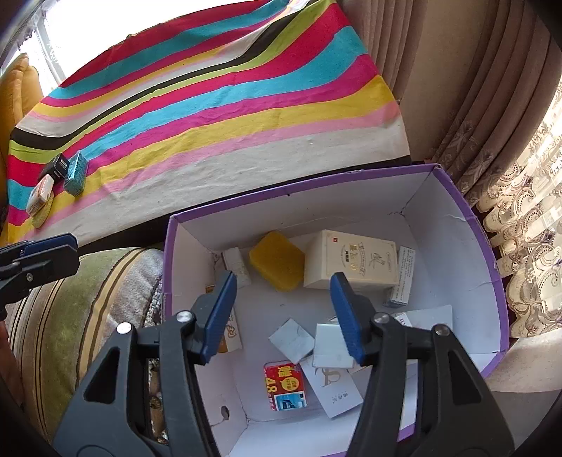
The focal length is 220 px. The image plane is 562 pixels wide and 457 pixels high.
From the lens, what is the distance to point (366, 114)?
24.9 centimetres

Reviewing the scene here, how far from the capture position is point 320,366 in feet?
0.480

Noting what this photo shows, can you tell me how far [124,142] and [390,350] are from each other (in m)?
0.390

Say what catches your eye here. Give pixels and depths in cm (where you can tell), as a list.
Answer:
- red-and-yellow printed packet (285,387): 17.8 cm
- white-and-orange pack (40,193)
- small white cardboard cube box (332,346): 15.3 cm
- purple-rimmed white cardboard storage box (457,197): 18.4 cm
- black small box (58,167)

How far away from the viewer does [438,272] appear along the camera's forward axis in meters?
0.232

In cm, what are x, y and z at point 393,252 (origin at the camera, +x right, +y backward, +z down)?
(12.3, -22.0, 3.7)

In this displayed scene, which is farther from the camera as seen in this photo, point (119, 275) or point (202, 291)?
point (202, 291)

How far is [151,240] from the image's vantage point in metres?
0.197

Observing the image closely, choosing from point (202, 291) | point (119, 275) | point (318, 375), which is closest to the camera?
point (119, 275)

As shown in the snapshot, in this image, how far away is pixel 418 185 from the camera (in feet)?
0.760

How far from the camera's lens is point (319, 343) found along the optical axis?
0.156m

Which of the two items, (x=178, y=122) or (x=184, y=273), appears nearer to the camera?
(x=184, y=273)

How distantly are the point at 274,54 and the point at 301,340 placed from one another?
1.515 feet

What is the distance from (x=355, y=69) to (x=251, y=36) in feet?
0.892

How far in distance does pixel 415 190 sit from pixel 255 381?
1.022ft

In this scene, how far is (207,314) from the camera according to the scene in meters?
0.079

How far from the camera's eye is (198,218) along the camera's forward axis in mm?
193

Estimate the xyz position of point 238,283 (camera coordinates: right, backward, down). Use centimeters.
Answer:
(-5.5, -24.9, 7.8)
